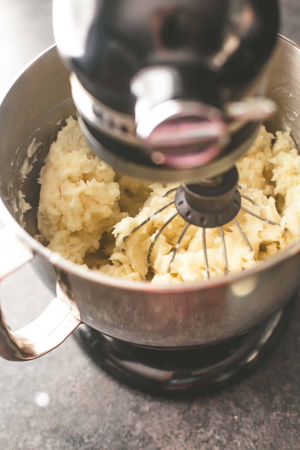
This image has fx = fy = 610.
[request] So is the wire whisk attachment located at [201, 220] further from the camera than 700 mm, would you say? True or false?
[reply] False.
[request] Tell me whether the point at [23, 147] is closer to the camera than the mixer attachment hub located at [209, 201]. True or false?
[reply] False.
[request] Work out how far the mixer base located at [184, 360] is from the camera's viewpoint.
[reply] 535 mm.
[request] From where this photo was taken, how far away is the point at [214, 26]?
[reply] 334 mm.
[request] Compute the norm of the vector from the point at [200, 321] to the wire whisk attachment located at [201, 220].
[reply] 71 mm.
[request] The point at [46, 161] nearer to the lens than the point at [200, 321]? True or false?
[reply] False.
